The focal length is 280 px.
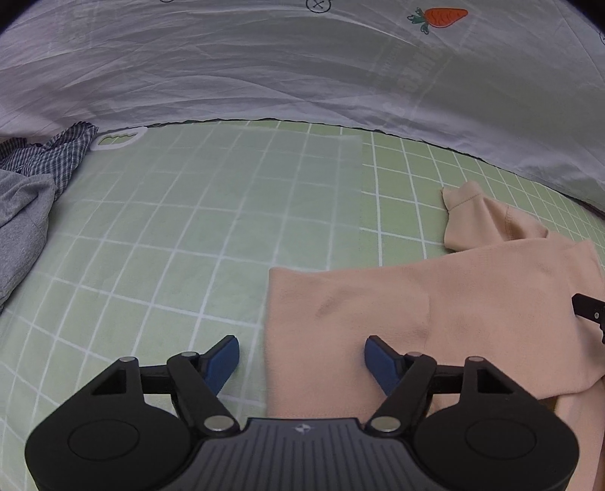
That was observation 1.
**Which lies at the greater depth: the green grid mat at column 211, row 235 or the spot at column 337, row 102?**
My answer is the spot at column 337, row 102.

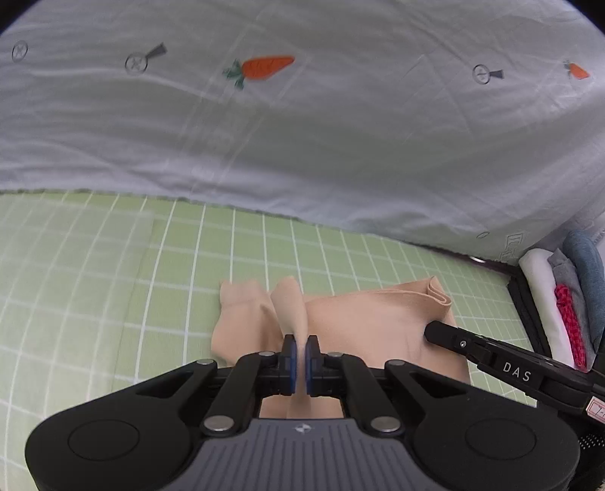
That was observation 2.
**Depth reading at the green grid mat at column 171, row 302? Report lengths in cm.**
Looks like 22.8 centimeters.

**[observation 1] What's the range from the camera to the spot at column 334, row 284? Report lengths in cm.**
Looks like 17.0 centimeters.

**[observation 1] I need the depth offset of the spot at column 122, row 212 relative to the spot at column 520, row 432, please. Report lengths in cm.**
The spot at column 122, row 212 is farther by 16.8 centimeters.

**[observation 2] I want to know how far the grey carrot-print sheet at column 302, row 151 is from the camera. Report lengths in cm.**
About 32.3 centimeters from the camera.

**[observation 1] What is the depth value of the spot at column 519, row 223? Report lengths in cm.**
Around 17.2 centimeters.

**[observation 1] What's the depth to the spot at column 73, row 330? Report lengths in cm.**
It's about 15.1 centimeters away.

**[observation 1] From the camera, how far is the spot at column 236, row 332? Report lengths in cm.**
Its depth is about 16.3 centimeters.

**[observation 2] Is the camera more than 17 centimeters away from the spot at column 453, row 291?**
yep

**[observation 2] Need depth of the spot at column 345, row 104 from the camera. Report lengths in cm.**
Somewhere near 27.5 centimeters.

